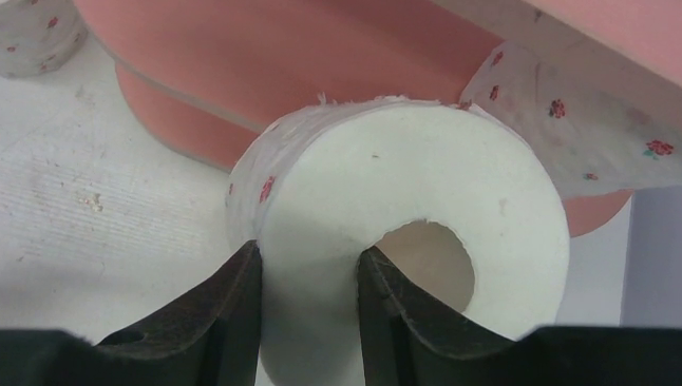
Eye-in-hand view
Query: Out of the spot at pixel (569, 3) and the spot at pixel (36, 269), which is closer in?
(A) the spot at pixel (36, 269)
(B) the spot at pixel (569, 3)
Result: (B)
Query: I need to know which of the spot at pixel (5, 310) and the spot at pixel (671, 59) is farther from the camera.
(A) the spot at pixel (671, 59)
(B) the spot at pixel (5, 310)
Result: (B)
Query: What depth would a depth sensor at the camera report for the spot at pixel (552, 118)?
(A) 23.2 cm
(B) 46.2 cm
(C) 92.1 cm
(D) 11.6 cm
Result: (A)
